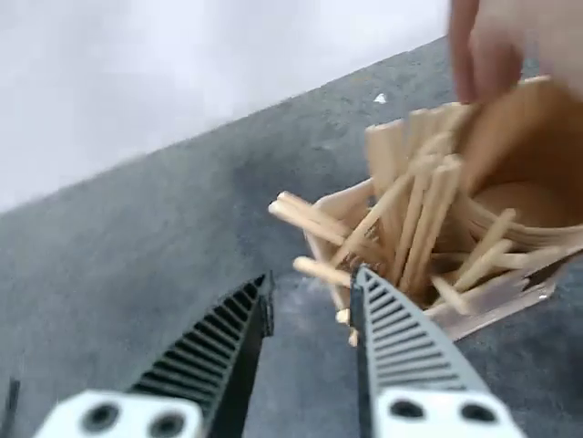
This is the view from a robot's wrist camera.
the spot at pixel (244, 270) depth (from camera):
38.0 cm
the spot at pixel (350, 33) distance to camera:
40.2 cm
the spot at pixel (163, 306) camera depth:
39.2 cm
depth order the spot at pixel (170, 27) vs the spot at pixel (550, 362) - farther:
the spot at pixel (170, 27)
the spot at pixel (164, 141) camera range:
46.1 cm
